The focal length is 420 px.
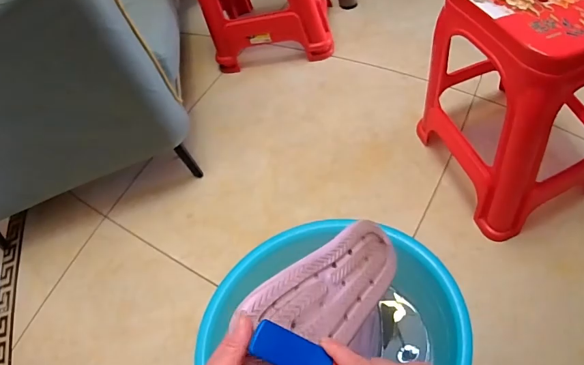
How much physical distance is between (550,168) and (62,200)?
4.752 ft

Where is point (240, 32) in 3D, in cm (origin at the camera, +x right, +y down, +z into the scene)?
(-15.0, -47.4, 126.5)

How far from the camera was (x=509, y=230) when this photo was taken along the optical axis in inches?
33.47

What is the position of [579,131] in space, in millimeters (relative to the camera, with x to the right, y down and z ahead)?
(753, -154, 905)

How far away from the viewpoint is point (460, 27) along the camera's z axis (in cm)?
70.4

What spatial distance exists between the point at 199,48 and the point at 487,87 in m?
1.010

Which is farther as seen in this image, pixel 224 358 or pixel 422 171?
pixel 422 171

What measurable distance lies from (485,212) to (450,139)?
0.577 ft

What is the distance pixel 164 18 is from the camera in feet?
3.470

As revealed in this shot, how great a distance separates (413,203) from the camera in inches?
37.97

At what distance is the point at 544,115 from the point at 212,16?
0.992m

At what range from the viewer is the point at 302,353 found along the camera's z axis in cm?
33.9

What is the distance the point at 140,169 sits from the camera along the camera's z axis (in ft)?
3.903

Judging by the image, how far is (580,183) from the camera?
847 millimetres

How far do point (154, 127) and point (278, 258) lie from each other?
1.674ft

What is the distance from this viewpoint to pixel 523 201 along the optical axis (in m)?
0.785

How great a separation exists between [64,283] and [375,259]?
0.956 meters

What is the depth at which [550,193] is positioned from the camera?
2.538ft

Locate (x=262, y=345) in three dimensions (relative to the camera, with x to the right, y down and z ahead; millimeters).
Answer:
(-23, 133, 328)
